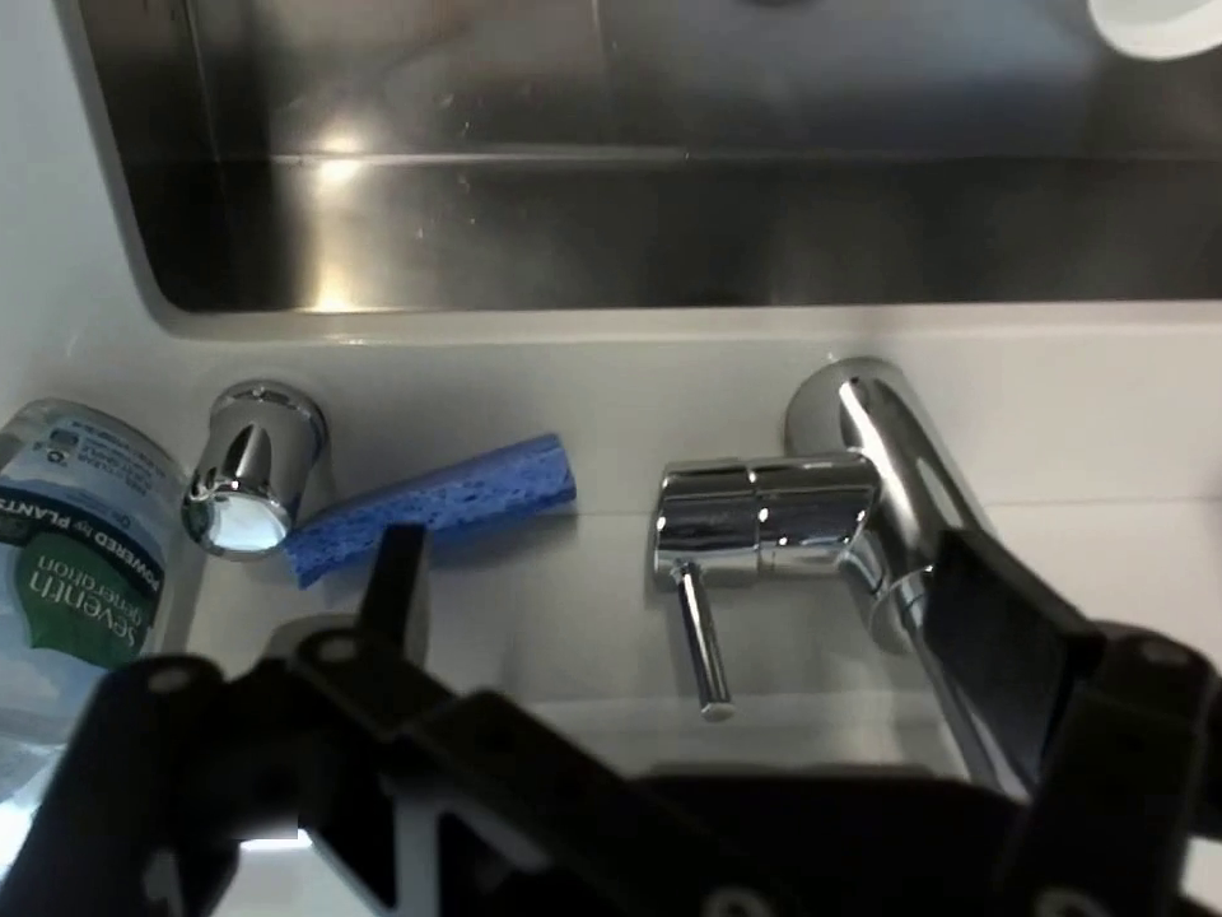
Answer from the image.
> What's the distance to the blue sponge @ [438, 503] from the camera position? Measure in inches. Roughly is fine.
about 13in
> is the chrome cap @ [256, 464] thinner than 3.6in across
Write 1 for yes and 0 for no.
1
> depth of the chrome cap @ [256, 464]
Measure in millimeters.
about 350mm
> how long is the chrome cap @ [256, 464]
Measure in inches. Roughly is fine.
about 3in
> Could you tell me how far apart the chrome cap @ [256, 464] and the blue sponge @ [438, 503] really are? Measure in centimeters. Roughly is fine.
about 7cm
